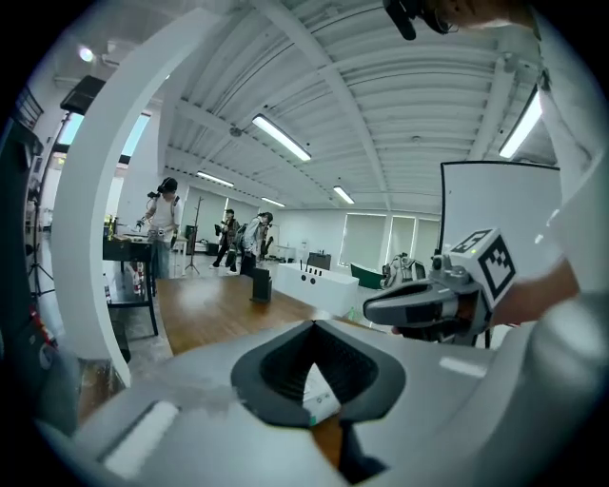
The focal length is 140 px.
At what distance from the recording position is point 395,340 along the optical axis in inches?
2.52

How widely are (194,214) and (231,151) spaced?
302.9cm

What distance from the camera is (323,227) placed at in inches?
187.47

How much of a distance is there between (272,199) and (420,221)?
4916mm

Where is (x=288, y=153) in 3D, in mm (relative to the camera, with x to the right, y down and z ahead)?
(-401, -1965, 2710)

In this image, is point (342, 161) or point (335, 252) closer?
point (342, 161)

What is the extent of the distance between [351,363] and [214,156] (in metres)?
4.48

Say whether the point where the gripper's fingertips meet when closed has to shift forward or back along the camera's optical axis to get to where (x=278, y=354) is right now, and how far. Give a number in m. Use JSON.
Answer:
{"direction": "back", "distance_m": 0.043}

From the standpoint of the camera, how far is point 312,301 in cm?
230.5

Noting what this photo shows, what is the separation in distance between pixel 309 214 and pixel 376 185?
7.918ft

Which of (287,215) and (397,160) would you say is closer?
(397,160)

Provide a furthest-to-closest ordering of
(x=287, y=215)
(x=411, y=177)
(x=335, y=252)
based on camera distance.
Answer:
1. (x=287, y=215)
2. (x=335, y=252)
3. (x=411, y=177)

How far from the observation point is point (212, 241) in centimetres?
473.4

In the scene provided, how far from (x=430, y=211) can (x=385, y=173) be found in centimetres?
221.2

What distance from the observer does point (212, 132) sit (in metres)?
2.12

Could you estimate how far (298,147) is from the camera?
2040mm

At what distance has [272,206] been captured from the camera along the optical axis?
16.960 feet

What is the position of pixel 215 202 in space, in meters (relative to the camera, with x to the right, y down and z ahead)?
(-3.372, -1.630, 4.611)

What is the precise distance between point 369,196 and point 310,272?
3.11m

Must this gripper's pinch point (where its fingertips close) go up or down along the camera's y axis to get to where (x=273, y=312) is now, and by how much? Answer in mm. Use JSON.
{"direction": "down", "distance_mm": 229}

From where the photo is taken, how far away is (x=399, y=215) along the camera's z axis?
3955 mm

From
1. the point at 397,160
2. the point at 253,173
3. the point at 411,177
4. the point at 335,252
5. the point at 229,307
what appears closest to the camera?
the point at 229,307

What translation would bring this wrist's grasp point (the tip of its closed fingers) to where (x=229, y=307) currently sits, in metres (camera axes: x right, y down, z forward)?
(-0.329, 0.199, 0.413)

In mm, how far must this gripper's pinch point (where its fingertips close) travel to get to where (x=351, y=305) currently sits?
2643

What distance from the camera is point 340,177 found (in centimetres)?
335.7

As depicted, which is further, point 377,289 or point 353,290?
point 377,289

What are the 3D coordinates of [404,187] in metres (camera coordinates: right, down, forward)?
(2.431, -1.477, 3.061)
